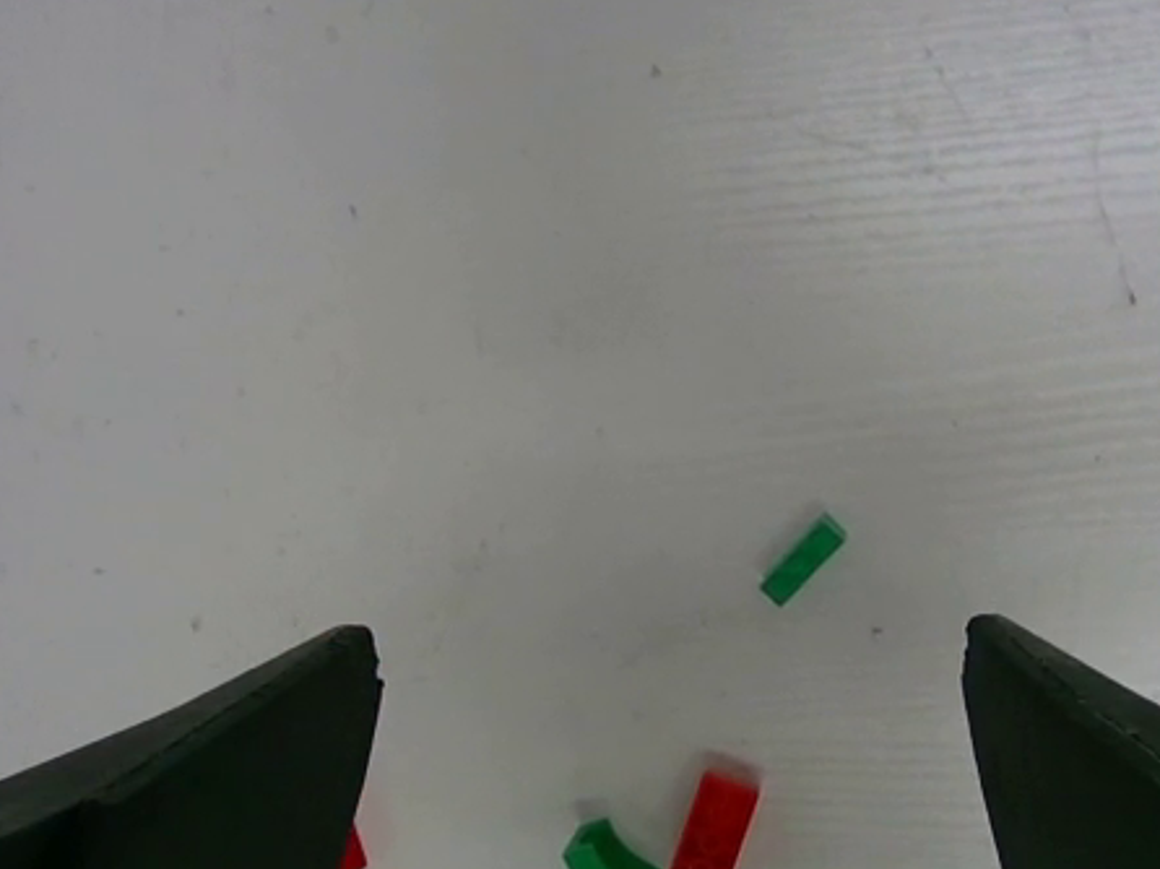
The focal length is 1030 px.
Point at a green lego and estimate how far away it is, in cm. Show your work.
Location: (823, 539)
Opposite edges: (768, 597), (837, 523)
Span in pixels = sqrt((837 - 768)^2 + (597 - 523)^2) = 101 px
True span: about 2.6 cm
Distance from the camera = focal length * true span / span in pixels = 1030 * 2.6 / 101 = 26.5 cm
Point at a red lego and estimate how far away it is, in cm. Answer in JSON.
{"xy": [719, 815], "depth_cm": 26.7}
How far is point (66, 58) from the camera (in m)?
0.276
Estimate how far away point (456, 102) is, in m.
0.256
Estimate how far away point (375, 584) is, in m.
0.286
